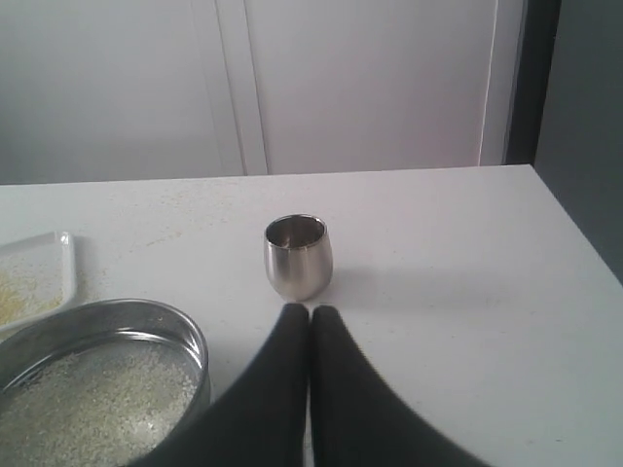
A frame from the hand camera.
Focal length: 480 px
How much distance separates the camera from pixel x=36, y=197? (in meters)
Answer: 0.818 m.
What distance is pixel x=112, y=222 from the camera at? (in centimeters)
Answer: 71.9 cm.
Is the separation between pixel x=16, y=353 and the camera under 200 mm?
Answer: No.
